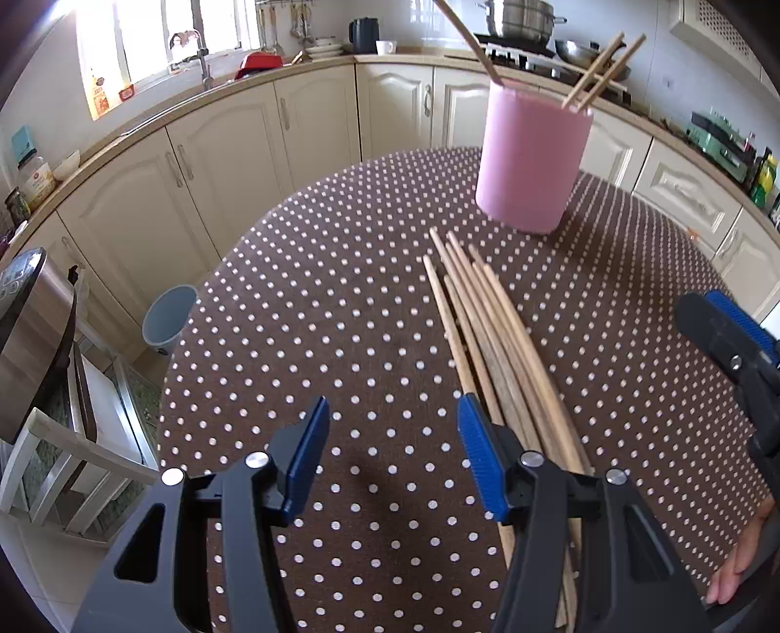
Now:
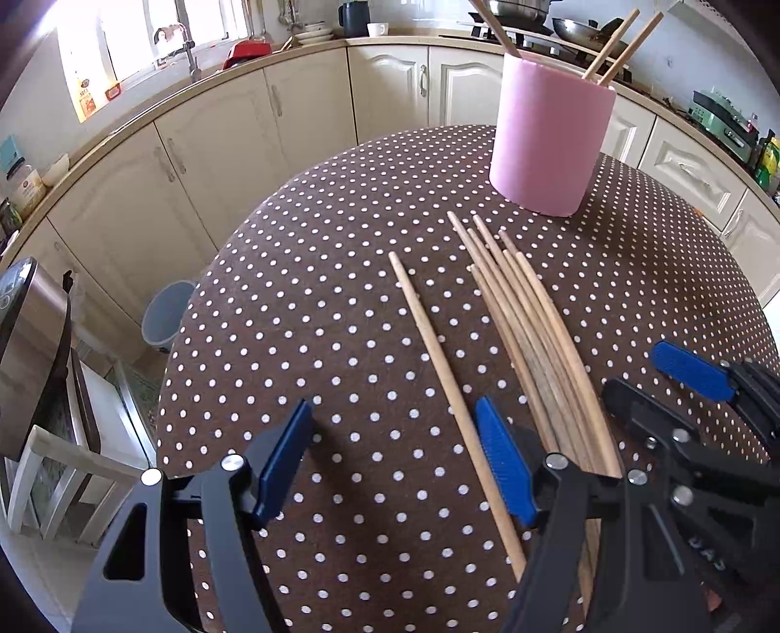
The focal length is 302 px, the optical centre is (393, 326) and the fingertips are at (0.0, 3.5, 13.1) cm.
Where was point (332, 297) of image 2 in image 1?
[325, 298]
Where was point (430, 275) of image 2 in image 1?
[412, 283]
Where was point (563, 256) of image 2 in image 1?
[537, 269]
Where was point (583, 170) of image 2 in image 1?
[562, 191]
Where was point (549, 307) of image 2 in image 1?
[515, 312]
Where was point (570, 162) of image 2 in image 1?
[549, 183]
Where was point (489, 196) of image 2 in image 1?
[473, 214]
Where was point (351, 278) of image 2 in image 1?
[343, 283]
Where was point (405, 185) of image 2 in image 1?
[397, 203]
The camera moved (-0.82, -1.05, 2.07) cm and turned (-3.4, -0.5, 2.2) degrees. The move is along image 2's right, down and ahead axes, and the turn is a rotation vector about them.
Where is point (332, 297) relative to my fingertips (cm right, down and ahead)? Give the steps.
Same point in image 1: (325, 298)
Lens distortion: small
Corrected for the turn = (325, 298) rotated by (3.4, 0.5, -2.2) degrees = (326, 282)
Parallax in y = 282 - 297 = -15 px
Pixels from centre = 282 - 326 = -44 px
Depth = (focal length * move down - pixels from centre * move ahead) / parallax = (302 * (-1.05) - (-44) * 2.07) / (-15) = (-317.1 - (-91.08)) / (-15) = -226.02 / (-15) = 15.1 cm
Right of the camera = (x - centre x) * depth / focal length = (332 - 393) * 15.1 / 302 = -3.1 cm
Down from the camera = (y - centre y) * depth / focal length = (297 - 326) * 15.1 / 302 = -1.4 cm
Offset = (right, down, depth) - fingertips = (-3.1, -1.4, 15.1) - (0.0, 3.5, 13.1) = (-3.1, -4.9, 2.0) cm
If I closed now, would that point be between the fingertips? no
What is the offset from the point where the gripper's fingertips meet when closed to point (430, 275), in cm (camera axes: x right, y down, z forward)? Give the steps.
Same point in image 1: (412, 283)
Lens distortion: small
Corrected for the turn = (412, 283) rotated by (3.4, 0.5, -2.2) degrees = (413, 264)
Parallax in x = 413 - 430 = -17 px
Pixels from centre = 413 - 393 = 20 px
Depth = (focal length * move right - pixels from centre * move ahead) / parallax = (302 * (-0.82) - 20 * 2.07) / (-17) = (-247.64 - 41.4) / (-17) = -289.04 / (-17) = 17.0 cm
Right of the camera = (x - centre x) * depth / focal length = (430 - 393) * 17.0 / 302 = 2.1 cm
Down from the camera = (y - centre y) * depth / focal length = (275 - 326) * 17.0 / 302 = -2.9 cm
Offset = (right, down, depth) - fingertips = (2.1, -2.9, 17.0) - (0.0, 3.5, 13.1) = (2.1, -6.4, 3.9) cm
If I closed now, would that point be between the fingertips? no
